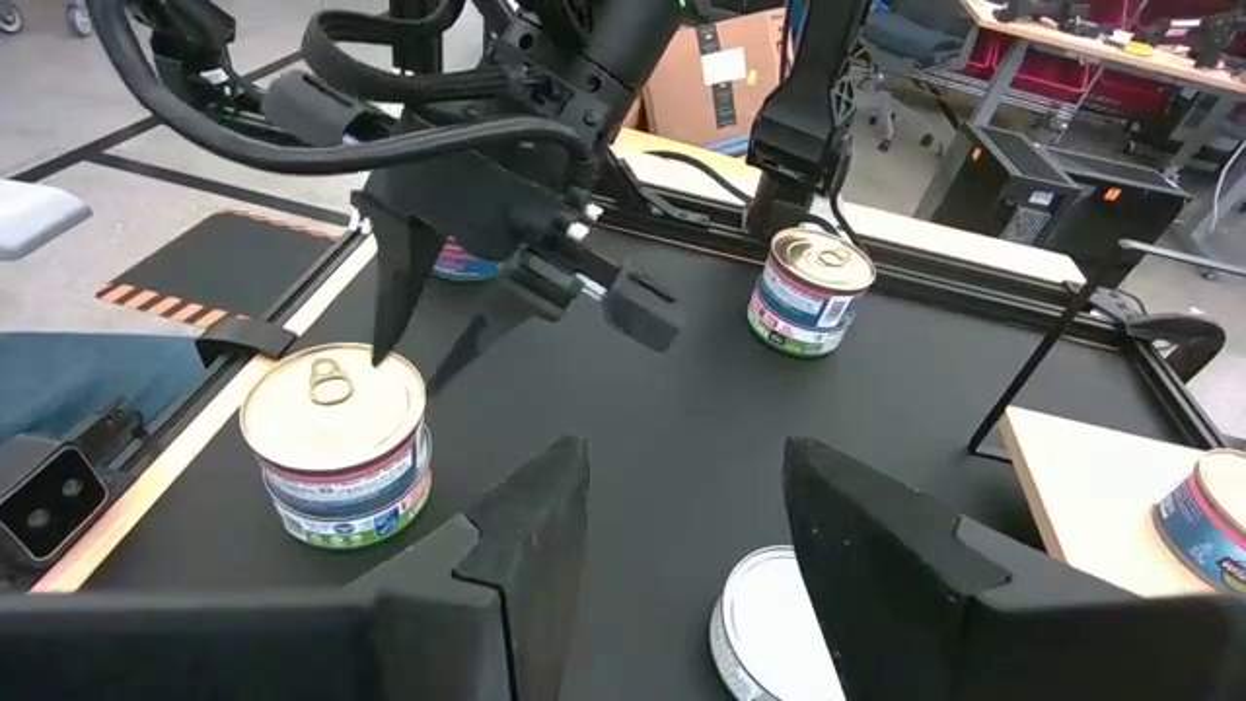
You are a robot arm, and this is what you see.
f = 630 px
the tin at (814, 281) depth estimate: 47.7 centimetres.
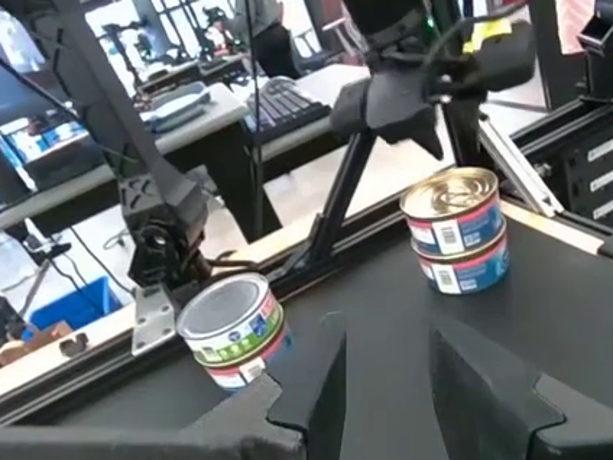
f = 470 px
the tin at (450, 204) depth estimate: 39.4 centimetres.
